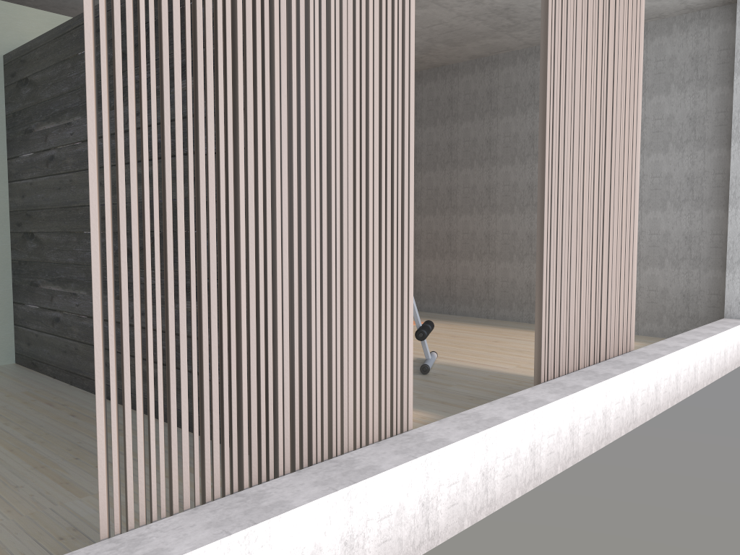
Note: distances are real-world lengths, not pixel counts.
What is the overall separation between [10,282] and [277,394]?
356cm

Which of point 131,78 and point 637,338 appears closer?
point 131,78

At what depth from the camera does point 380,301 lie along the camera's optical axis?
6.88ft

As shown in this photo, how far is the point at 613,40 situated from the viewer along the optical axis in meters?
3.30

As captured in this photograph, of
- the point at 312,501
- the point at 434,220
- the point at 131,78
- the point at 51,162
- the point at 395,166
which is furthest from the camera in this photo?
the point at 434,220

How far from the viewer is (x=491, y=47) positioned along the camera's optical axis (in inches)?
251

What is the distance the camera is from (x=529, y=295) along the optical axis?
21.4 ft

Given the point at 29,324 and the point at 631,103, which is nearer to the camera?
the point at 631,103

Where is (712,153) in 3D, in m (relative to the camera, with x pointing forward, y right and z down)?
(5.31, 2.84, -1.03)

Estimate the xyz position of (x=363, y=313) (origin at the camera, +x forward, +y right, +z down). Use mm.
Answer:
(2024, -22, 115)

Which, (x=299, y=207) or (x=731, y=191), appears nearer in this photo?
(x=299, y=207)

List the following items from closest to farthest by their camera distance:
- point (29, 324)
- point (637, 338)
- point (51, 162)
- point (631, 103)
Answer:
point (631, 103) < point (51, 162) < point (29, 324) < point (637, 338)

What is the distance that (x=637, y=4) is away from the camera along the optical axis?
11.5ft

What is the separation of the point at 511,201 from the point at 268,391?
5265 millimetres

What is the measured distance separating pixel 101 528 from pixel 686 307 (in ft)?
17.3

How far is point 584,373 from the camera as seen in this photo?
121 inches

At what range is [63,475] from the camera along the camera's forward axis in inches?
97.2

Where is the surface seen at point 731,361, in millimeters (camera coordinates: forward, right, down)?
(4539, 2562, 596)

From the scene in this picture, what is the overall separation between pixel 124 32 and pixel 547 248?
2.34 meters

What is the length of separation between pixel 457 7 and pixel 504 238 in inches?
95.1

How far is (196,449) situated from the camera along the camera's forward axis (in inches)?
63.1

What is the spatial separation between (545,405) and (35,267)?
3393 millimetres

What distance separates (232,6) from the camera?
1659mm
